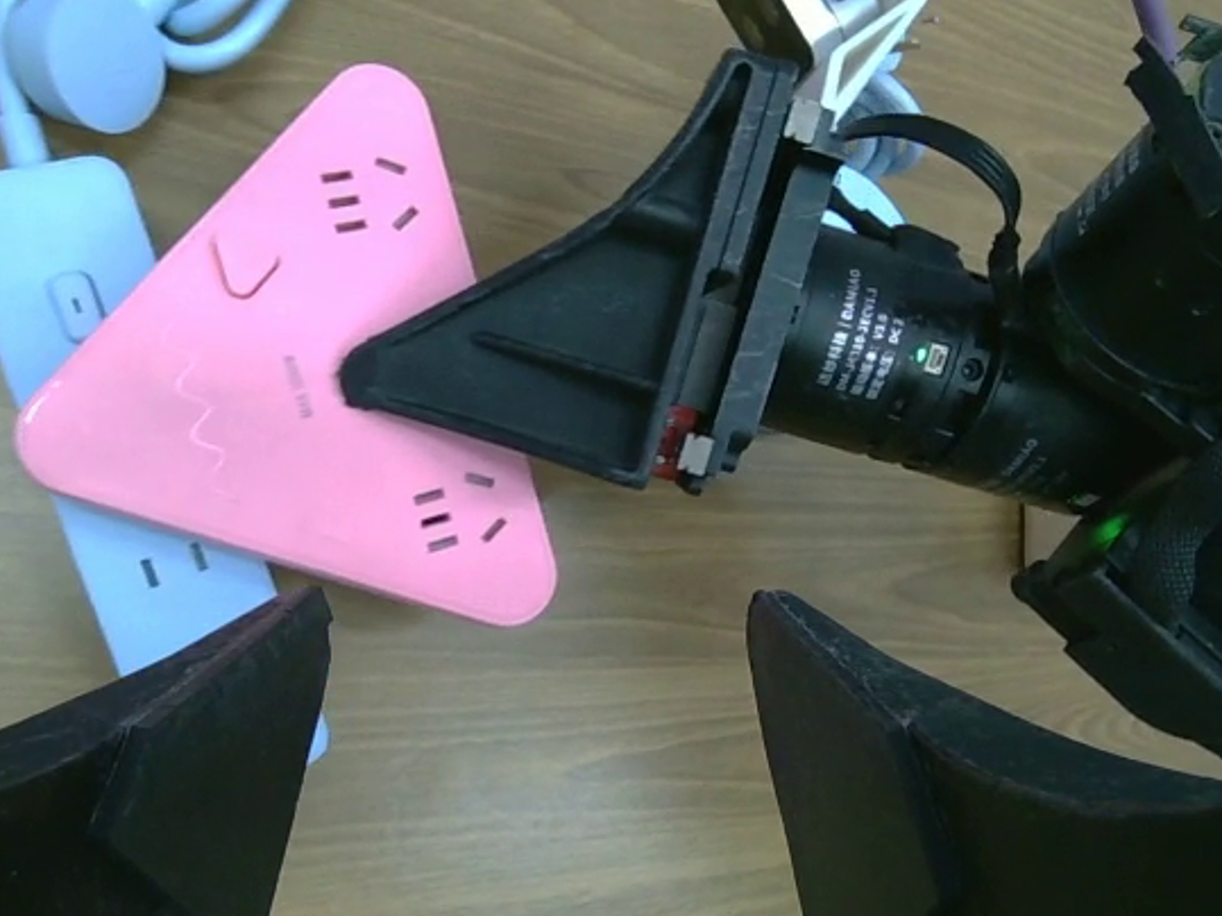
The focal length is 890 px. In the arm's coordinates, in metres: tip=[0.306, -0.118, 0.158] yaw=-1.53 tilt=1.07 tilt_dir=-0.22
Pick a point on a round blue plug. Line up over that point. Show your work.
Round blue plug: pixel (80, 55)
Spot straight below the gripper: (397, 608)
Gap right in the image ≈ -0.083 m
Gap up in the image ≈ 0.142 m
Image right, in the arm's axes = (cos(yaw), sin(yaw)) = (cos(-1.53), sin(-1.53)) = (0.041, -0.999)
Image up, in the arm's axes = (-sin(yaw), cos(yaw)) = (0.999, 0.041)
Move = gap right × image right + gap up × image up = -0.083 × (0.041, -0.999) + 0.142 × (0.999, 0.041) = (0.138, 0.089) m
New position = tip + move = (0.306, -0.118) + (0.138, 0.089) = (0.444, -0.029) m
Distance to move = √(0.138² + 0.089²) = 0.164 m
Lined up before moving (within 0.02 m)? 0.164 ≥ 0.02, so no
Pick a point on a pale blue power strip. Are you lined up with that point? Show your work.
Pale blue power strip: pixel (57, 293)
Spot straight below the gripper: (397, 608)
Gap right in the image ≈ -0.085 m
Gap up in the image ≈ 0.078 m
Image right, in the arm's axes = (cos(yaw), sin(yaw)) = (cos(-1.53), sin(-1.53)) = (0.041, -0.999)
Image up, in the arm's axes = (-sin(yaw), cos(yaw)) = (0.999, 0.041)
Move = gap right × image right + gap up × image up = -0.085 × (0.041, -0.999) + 0.078 × (0.999, 0.041) = (0.074, 0.088) m
New position = tip + move = (0.306, -0.118) + (0.074, 0.088) = (0.380, -0.030) m
Distance to move = √(0.074² + 0.088²) = 0.115 m
Lined up (within 0.02 m)? 0.115 ≥ 0.02, so no
